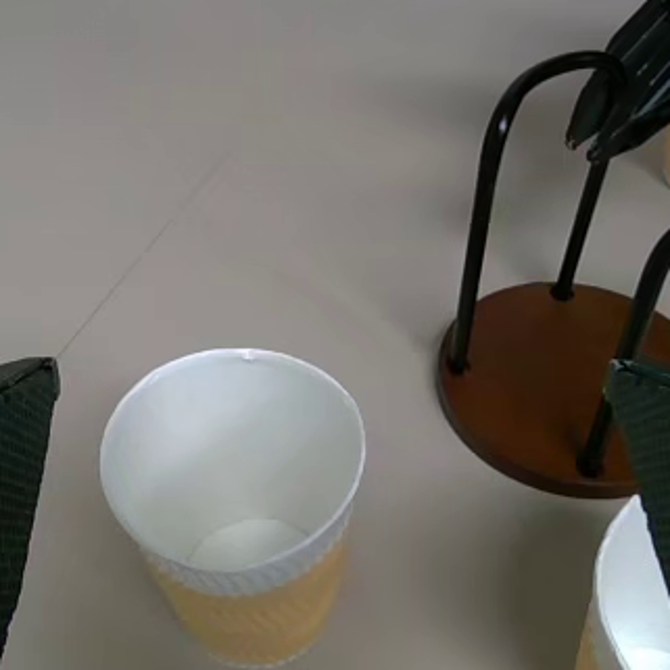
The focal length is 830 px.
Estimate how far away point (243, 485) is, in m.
0.273
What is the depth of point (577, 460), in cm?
28.8
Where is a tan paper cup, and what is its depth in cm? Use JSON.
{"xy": [230, 464], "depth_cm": 26.4}
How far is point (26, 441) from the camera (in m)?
0.092
